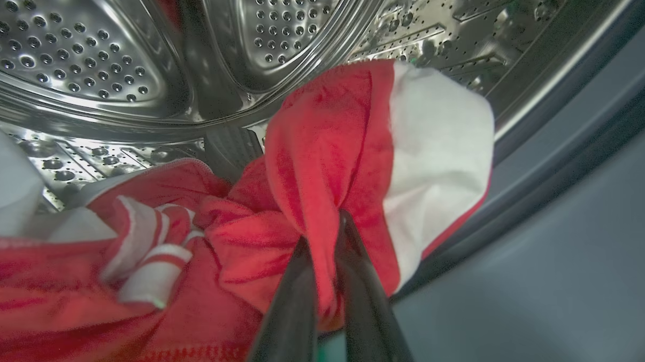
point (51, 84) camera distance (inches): 10
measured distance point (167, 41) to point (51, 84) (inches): 5
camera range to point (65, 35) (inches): 9
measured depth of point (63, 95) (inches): 10
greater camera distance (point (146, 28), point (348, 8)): point (348, 8)
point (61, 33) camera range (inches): 9
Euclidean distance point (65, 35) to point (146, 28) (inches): 3
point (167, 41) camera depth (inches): 11
